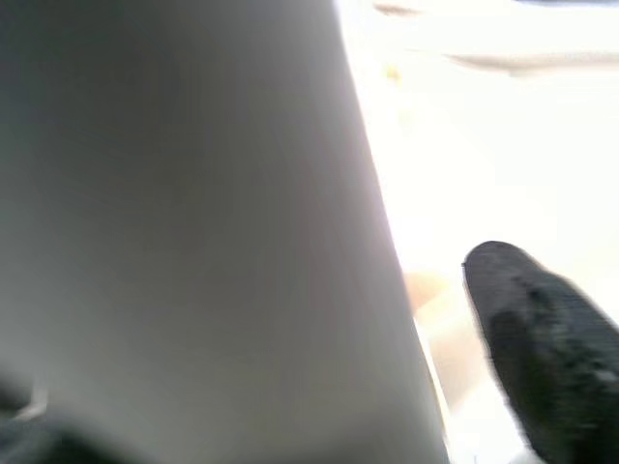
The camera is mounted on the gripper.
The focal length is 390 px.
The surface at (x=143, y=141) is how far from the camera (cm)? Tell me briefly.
It's roughly 11.3cm from the lens.

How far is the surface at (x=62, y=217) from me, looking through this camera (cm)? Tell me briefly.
Around 10.7cm.

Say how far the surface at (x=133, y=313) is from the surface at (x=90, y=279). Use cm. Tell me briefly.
1.7cm or so.

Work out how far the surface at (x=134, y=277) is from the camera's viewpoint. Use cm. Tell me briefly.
Depth: 10.1cm.

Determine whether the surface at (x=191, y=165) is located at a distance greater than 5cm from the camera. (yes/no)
Yes.

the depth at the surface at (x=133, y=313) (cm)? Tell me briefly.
The depth is 9.7cm.

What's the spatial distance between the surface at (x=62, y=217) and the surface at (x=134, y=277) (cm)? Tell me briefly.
2.8cm

